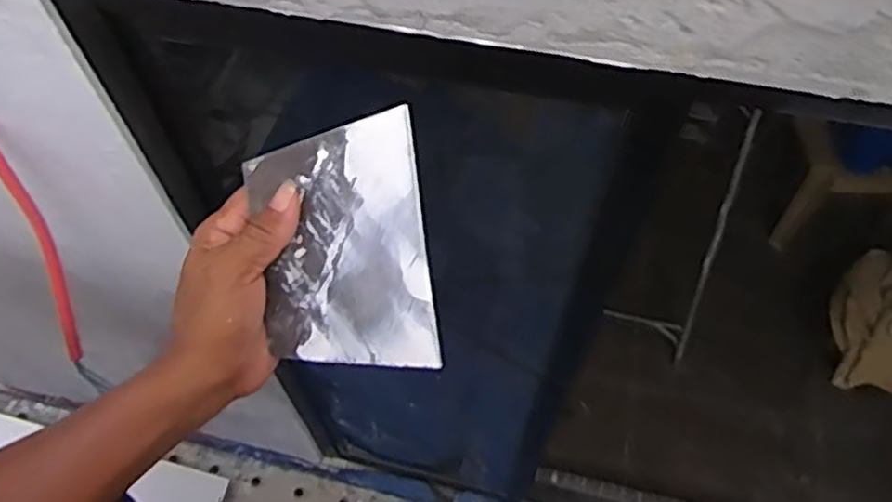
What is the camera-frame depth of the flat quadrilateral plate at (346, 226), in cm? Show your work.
Opposite edges: (401, 103), (435, 370)
Actual size parallel to the image plane ~ 15.6 cm
Size in the image = sqrt((435 - 401)**2 + (370 - 103)**2) = 269 px
Focal length ~ 740 px
Distance = focal length * actual size / size in the image = 740 * 15.6 / 269 = 42.9 cm
